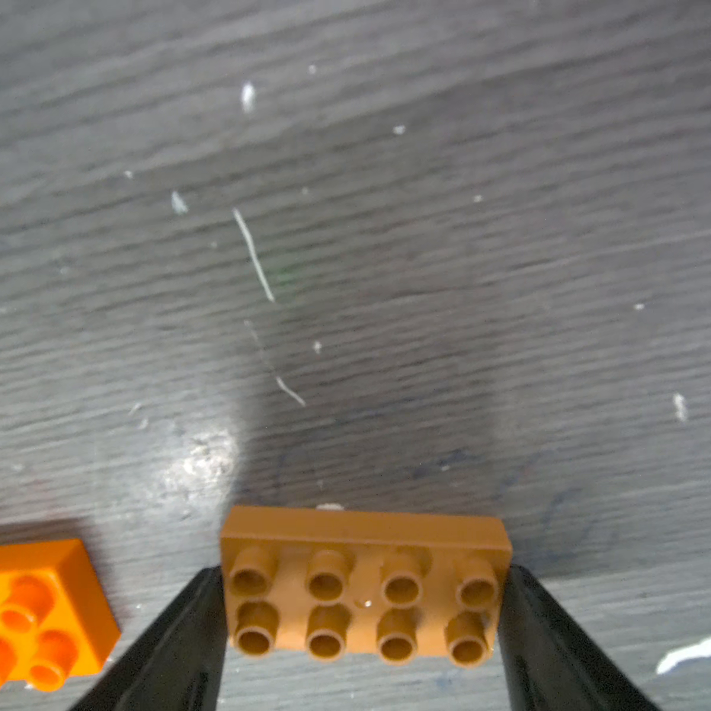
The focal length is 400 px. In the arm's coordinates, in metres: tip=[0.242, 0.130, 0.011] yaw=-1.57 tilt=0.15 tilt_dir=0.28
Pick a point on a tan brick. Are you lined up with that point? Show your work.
Tan brick: pixel (363, 578)
Where the gripper would land: (377, 584)
Gap right in the image ≈ -0.003 m
Gap up in the image ≈ 0.008 m
Image right, in the arm's axes = (cos(yaw), sin(yaw)) = (cos(-1.57), sin(-1.57)) = (0.001, -1.000)
Image up, in the arm's axes = (-sin(yaw), cos(yaw)) = (1.000, 0.001)
Move = gap right × image right + gap up × image up = -0.003 × (0.001, -1.000) + 0.008 × (1.000, 0.001) = (0.008, 0.003) m
Goal = tip + move = (0.242, 0.130) + (0.008, 0.003) = (0.250, 0.133) m
Distance to move = √(0.008² + 0.003²) = 0.009 m
Lined up (within 0.02 m)? 0.009 < 0.02, so yes
